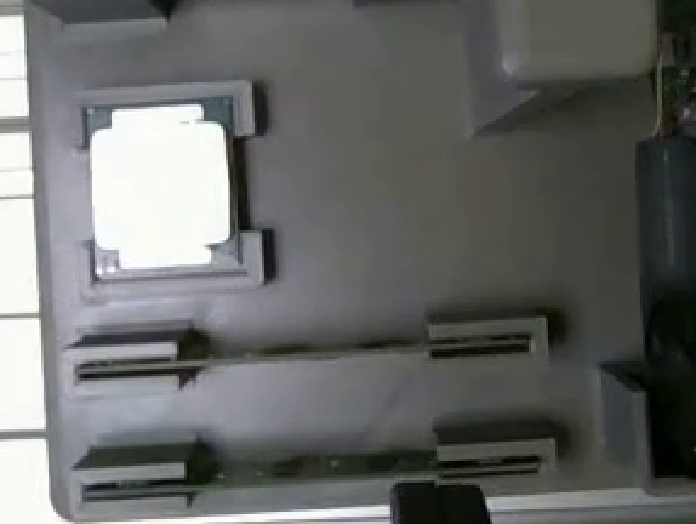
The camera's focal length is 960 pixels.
The grey moulded fixture near [389, 241] sits 0.31 metres from the camera.
The z-distance from the camera to the processor near [166, 185] is 0.30 metres.
Measured from the camera, the spot at pixel [435, 462] is 0.30 metres away.
From the viewpoint of this photo, the spot at pixel [592, 500] is 0.32 metres away.
